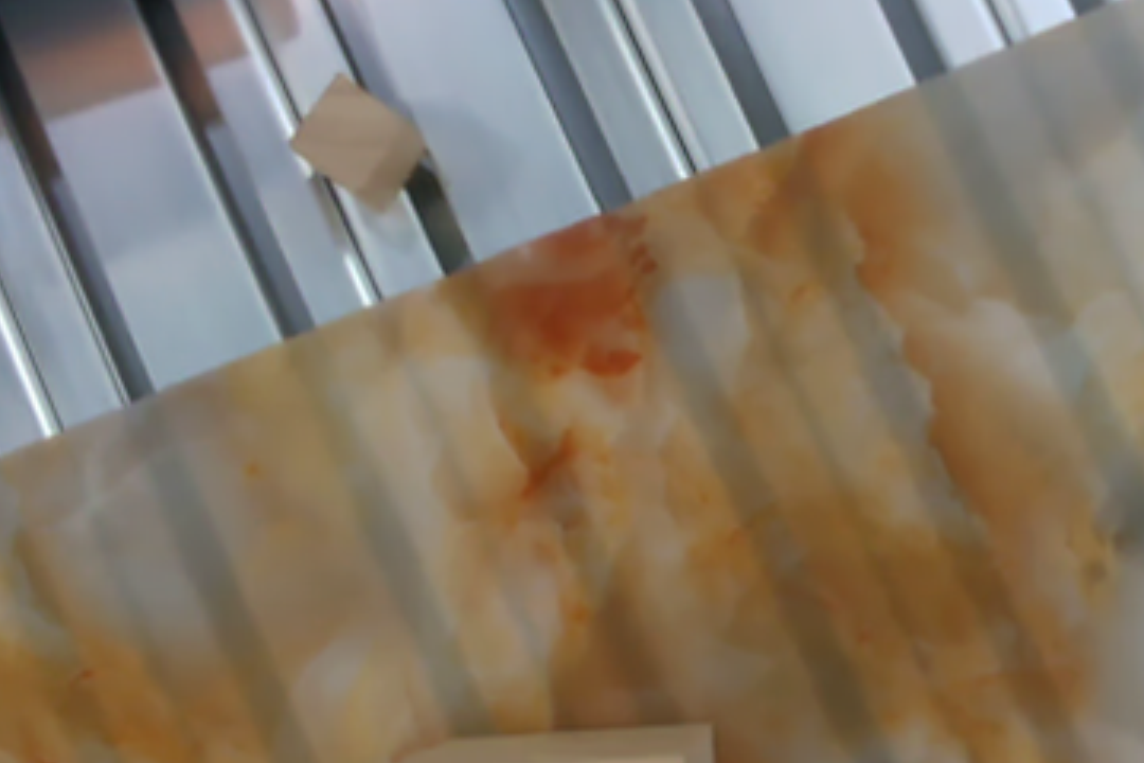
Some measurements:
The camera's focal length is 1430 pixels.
1. The block at <357, 141>: how wide?
around 25 millimetres
2. Depth of the block at <357, 141> from the viewer?
around 319 millimetres
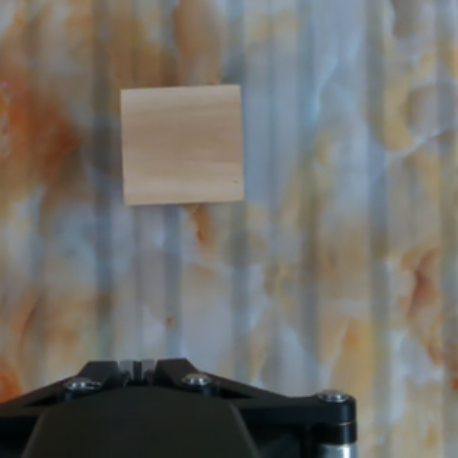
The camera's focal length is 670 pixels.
3. Depth of the block from the viewer?
around 336 millimetres
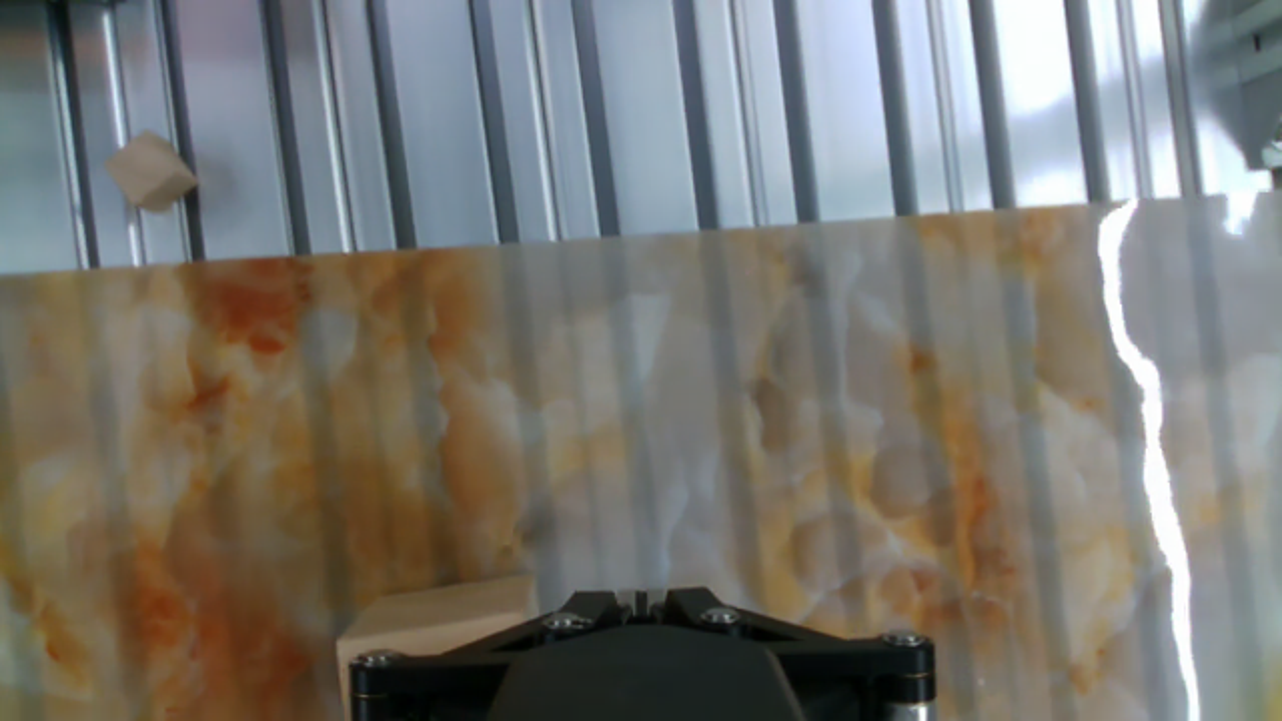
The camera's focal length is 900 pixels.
4. Depth of the block at <149, 171> from the viewer?
around 332 millimetres
